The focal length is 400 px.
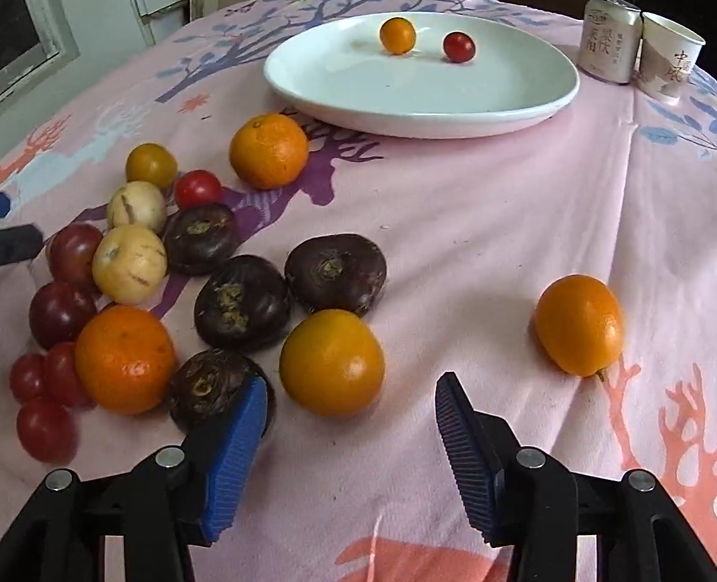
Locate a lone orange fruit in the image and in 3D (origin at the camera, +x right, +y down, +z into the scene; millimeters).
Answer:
(579,324), at (83, 13, 132)

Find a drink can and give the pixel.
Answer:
[611, 46]

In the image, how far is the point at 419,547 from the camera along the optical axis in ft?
0.367

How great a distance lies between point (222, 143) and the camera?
0.885ft

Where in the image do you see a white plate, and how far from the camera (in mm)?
(414, 100), 274 mm

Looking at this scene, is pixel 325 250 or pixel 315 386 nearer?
pixel 315 386

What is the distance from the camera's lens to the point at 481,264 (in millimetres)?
184

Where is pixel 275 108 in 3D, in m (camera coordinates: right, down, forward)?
(-0.067, -0.148, 0.292)

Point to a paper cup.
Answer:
[668,56]

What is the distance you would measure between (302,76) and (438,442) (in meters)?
0.300

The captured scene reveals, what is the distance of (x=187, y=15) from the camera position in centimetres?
122.0

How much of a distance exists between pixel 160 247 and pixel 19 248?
0.080 m

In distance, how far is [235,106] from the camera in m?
0.304

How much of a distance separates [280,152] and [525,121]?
0.485 ft

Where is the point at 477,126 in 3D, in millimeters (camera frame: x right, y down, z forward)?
(69, -95, 209)

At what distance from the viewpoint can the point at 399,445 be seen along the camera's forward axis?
0.445 feet

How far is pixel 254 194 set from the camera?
0.754 ft

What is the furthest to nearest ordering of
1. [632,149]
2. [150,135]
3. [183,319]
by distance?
1. [150,135]
2. [632,149]
3. [183,319]

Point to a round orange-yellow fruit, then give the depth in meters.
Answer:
(332, 361), 0.129 meters

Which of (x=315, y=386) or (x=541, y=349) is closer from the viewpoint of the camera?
(x=315, y=386)

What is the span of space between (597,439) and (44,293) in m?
0.260

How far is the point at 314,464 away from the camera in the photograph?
134mm
